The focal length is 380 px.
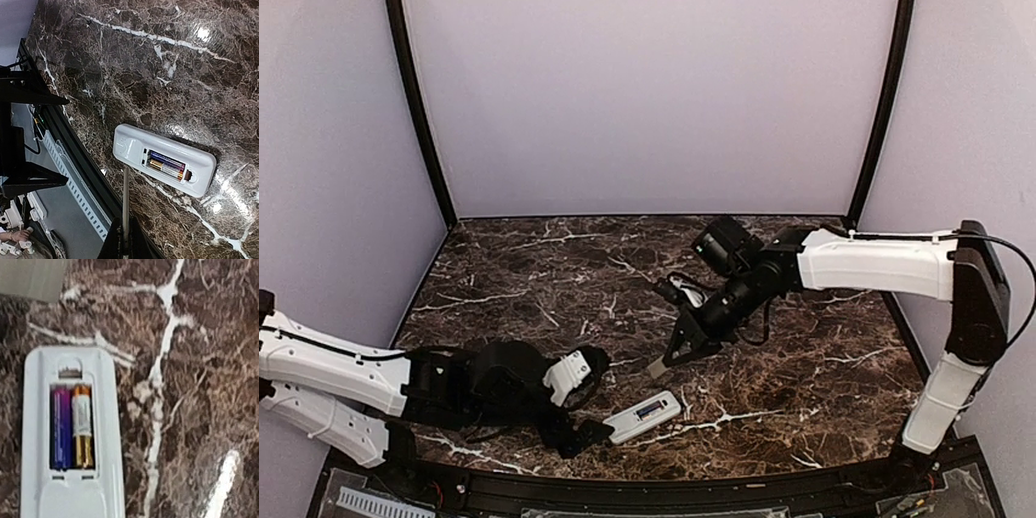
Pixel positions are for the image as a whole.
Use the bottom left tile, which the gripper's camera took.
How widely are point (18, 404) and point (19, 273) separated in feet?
0.344

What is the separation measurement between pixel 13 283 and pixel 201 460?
140 millimetres

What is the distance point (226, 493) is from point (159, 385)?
0.238ft

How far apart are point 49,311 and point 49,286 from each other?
0.126m

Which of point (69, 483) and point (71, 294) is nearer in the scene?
point (69, 483)

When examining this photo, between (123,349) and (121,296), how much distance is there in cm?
4.4

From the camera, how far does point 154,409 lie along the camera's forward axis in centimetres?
21.4

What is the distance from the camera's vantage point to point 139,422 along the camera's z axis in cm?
20.8

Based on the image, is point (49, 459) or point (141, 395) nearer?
point (49, 459)

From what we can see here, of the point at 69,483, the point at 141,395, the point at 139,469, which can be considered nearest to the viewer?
the point at 69,483

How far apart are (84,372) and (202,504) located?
0.093 meters

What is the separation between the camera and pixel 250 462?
0.684 feet

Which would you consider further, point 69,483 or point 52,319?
point 52,319

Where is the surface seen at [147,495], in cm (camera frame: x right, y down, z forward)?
(1.0, 5.4, 18.9)

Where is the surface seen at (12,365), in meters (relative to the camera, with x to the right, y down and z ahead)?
(-0.068, -0.014, 0.212)

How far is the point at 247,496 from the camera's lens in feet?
0.650

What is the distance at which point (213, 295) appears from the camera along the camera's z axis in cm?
26.9

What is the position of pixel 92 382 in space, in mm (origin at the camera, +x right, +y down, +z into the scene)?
(-19, -3, 192)

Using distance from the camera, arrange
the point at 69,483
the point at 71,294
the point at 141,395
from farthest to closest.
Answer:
the point at 71,294, the point at 141,395, the point at 69,483

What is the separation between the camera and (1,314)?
23.0 cm

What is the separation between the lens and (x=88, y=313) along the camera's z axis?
9.47 inches

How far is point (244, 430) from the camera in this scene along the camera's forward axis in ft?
0.715

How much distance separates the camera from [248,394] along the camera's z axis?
0.758 ft
